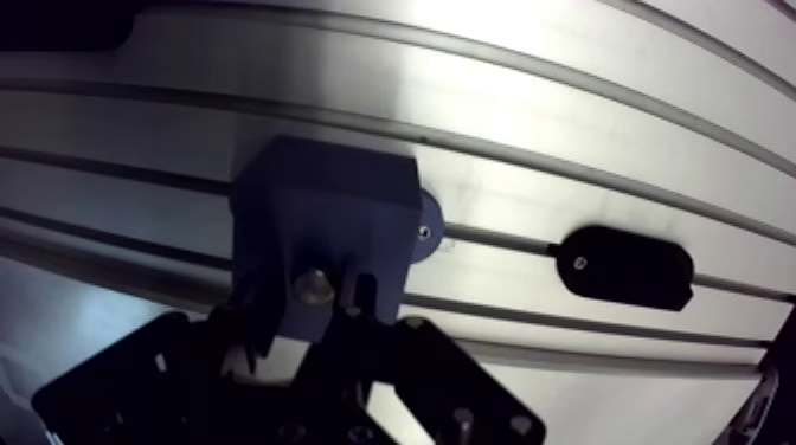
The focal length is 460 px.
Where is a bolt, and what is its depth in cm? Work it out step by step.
Pixel: (313, 289)
Endpoints: (303, 273), (324, 304)
Span in pixels = sqrt((324 - 303)^2 + (304 - 273)^2) = 37 px
Real span ≈ 1.6 cm
Depth = focal length * real span / span in pixels = 460 * 1.6 / 37 = 19.9 cm
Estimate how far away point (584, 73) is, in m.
0.22
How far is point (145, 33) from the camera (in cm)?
20.4
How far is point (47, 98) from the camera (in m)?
0.22
